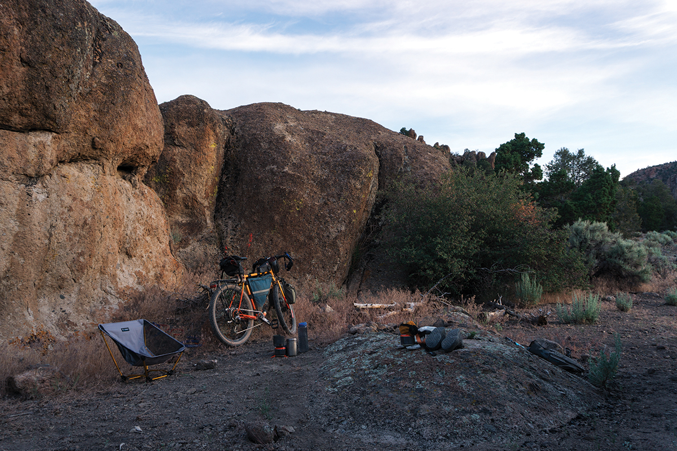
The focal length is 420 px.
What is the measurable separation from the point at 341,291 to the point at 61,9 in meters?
7.47

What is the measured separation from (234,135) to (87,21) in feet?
18.1

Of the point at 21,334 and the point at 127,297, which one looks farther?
the point at 127,297

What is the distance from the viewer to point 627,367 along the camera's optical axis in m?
5.32

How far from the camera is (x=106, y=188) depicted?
7.88 m

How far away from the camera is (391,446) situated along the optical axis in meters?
3.31

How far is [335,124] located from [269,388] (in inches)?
460

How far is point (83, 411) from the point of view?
4027 millimetres

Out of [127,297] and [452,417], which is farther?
[127,297]

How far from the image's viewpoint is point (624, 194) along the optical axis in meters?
33.2

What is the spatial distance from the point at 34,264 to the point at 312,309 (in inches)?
181

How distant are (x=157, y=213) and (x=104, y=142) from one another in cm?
207

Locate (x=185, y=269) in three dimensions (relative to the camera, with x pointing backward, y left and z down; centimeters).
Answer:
(-981, 359, 104)

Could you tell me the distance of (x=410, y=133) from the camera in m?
21.9

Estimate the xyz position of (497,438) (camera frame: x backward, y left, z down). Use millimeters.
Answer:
(-3367, -1282, 1714)

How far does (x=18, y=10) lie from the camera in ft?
20.2

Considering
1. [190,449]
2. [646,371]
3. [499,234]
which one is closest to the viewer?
[190,449]

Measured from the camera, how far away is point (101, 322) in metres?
6.75

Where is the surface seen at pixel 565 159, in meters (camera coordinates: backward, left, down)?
(-34.03, -18.47, -5.39)

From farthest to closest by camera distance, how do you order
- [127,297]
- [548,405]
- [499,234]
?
[499,234], [127,297], [548,405]

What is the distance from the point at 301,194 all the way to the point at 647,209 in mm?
38215

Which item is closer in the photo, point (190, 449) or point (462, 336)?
point (190, 449)

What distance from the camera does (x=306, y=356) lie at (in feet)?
20.2
